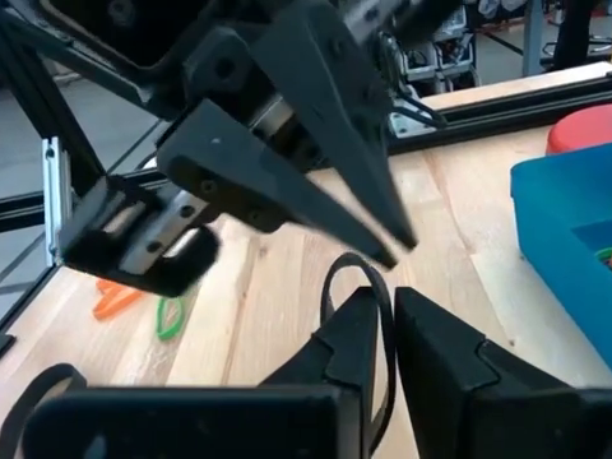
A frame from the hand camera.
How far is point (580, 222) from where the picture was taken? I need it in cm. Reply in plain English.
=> Measured from the camera, point (580, 222) is 31.6 centimetres away.
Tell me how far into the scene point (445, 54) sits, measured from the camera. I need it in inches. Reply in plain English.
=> The depth of point (445, 54) is 75.4 inches.
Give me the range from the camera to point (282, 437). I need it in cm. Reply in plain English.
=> The z-distance from the camera to point (282, 437) is 3.7 centimetres.
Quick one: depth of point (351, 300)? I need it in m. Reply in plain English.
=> Point (351, 300) is at a depth of 0.095 metres.
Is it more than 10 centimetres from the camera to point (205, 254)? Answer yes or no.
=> Yes.
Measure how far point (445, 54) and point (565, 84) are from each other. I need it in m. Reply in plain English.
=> The 3D distance between point (445, 54) and point (565, 84) comes to 1.580 metres.
